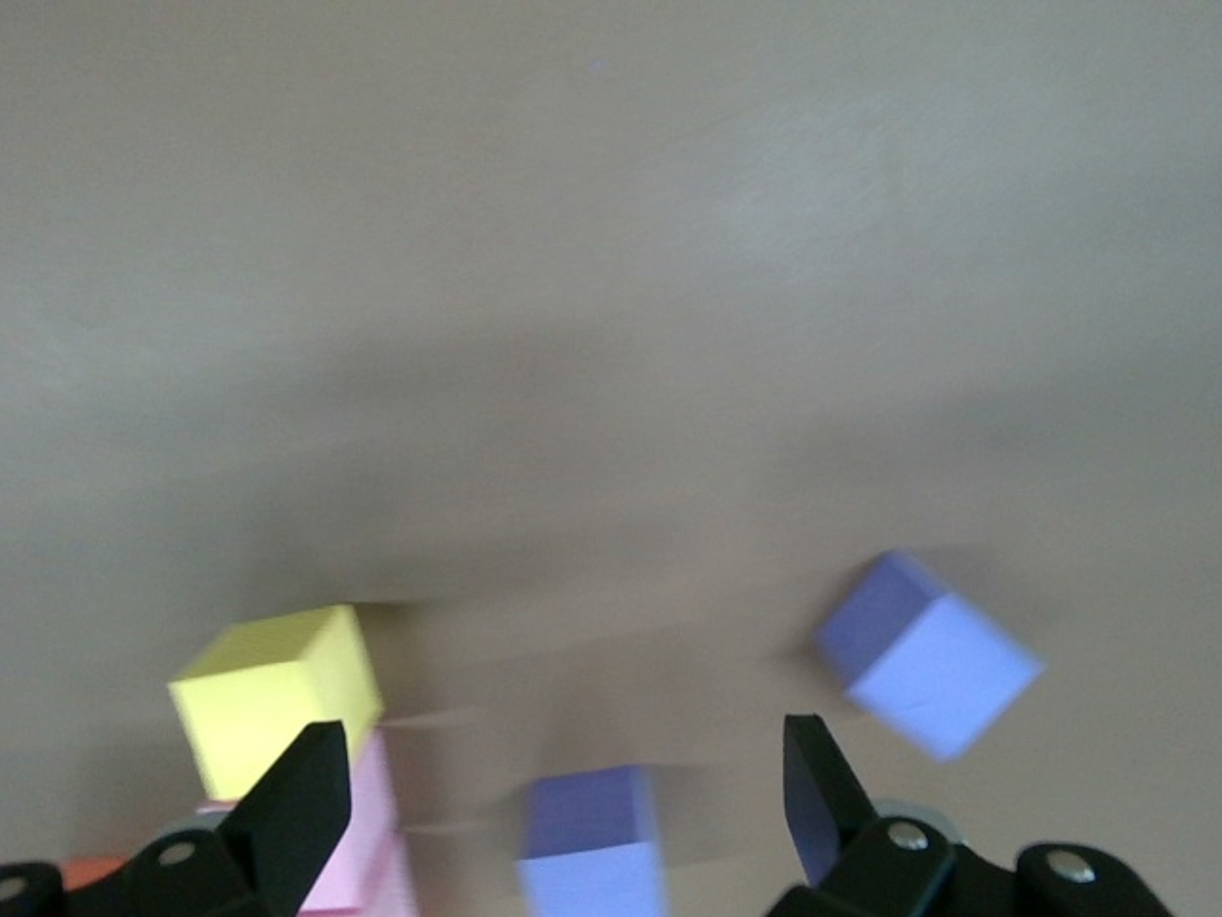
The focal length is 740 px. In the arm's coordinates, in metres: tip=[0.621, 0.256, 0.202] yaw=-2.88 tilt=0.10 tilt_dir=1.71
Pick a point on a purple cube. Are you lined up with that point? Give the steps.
Purple cube: pixel (919, 654)
Going straight down, the gripper lands at: (594, 493)
Offset right in the image ≈ 0.145 m
Offset up in the image ≈ -0.059 m
Image right, in the arm's axes = (cos(yaw), sin(yaw)) = (cos(-2.88), sin(-2.88)) = (-0.966, -0.259)
Image up, in the arm's axes = (-sin(yaw), cos(yaw)) = (0.259, -0.966)
Move = offset right × image right + offset up × image up = 0.145 × (-0.966, -0.259) + (-0.059) × (0.259, -0.966) = (-0.155, 0.019) m
Target = tip + move = (0.621, 0.256) + (-0.155, 0.019) = (0.466, 0.275) m
Distance to move = √((-0.155)² + 0.019²) = 0.156 m
Lined up (within 0.02 m)? 0.156 ≥ 0.02, so no
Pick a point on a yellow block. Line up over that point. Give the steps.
Yellow block: pixel (273, 677)
Going straight down, the gripper lands at: (594, 493)
Offset right in the image ≈ -0.137 m
Offset up in the image ≈ -0.064 m
Image right, in the arm's axes = (cos(yaw), sin(yaw)) = (cos(-2.88), sin(-2.88)) = (-0.966, -0.259)
Image up, in the arm's axes = (-sin(yaw), cos(yaw)) = (0.259, -0.966)
Move = offset right × image right + offset up × image up = -0.137 × (-0.966, -0.259) + (-0.064) × (0.259, -0.966) = (0.116, 0.097) m
Target = tip + move = (0.621, 0.256) + (0.116, 0.097) = (0.737, 0.353) m
Distance to move = √(0.116² + 0.097²) = 0.151 m
Already lined up (within 0.02 m)? 0.151 ≥ 0.02, so no
